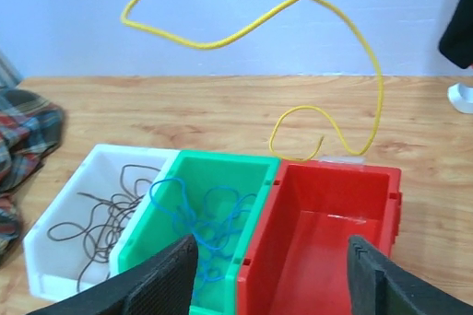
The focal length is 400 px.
Operator: If this photo were printed on thin paper, held up to a light and viewed from the back, on which side would the white plastic bin near (57,258) be: left or right? Format: JSON
Robot: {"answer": "right"}
Operator: If this photo were printed as a transparency, would the white plastic bin near (57,258) appear on the right or left when viewed face-up? Format: JSON
Robot: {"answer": "left"}
